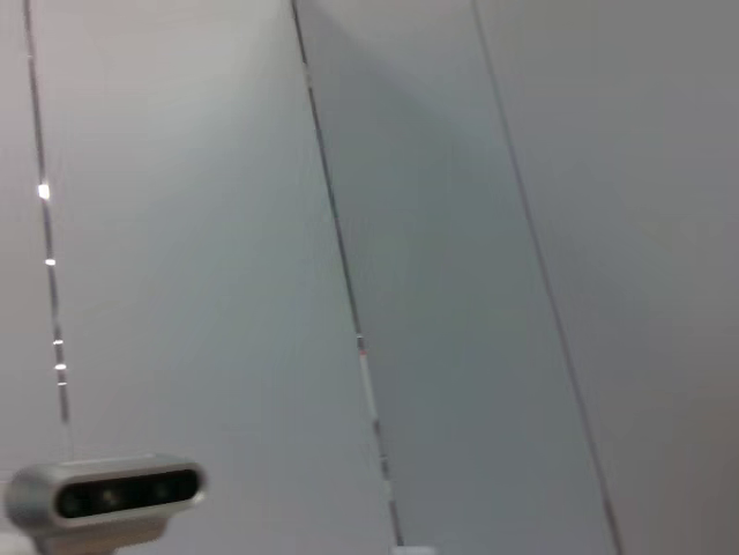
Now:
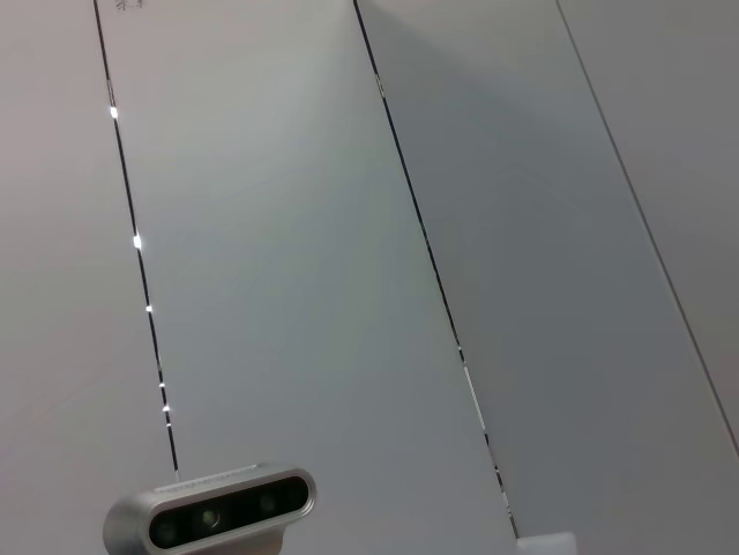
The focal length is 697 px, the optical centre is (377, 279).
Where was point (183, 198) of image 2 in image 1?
[98, 157]
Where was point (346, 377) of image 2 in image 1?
[246, 353]
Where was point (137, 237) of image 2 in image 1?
[45, 186]
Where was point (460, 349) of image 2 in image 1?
[359, 337]
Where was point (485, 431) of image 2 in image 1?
[376, 420]
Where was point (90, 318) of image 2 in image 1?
out of view
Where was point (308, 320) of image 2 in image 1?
[214, 294]
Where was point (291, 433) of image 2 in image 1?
[185, 402]
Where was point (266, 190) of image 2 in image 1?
[185, 160]
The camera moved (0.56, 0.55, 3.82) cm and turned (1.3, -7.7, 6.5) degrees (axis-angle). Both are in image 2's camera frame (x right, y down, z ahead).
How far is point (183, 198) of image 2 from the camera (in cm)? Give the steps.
Same point in image 1: (98, 157)
Lens distortion: small
With the camera's turn undone = (98, 157) rotated by (-1.3, 7.7, -6.5) degrees = (192, 204)
Disparity in x = 192 - 183 = 9 px, too small to triangulate
Depth ~ 93.1 cm
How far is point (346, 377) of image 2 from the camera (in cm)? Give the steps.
Same point in image 1: (246, 353)
Lens distortion: small
With the camera's turn undone = (246, 353) rotated by (-1.3, 7.7, -6.5) degrees = (351, 377)
Disparity in x = 351 - 346 = 5 px, too small to triangulate
Depth ~ 91.4 cm
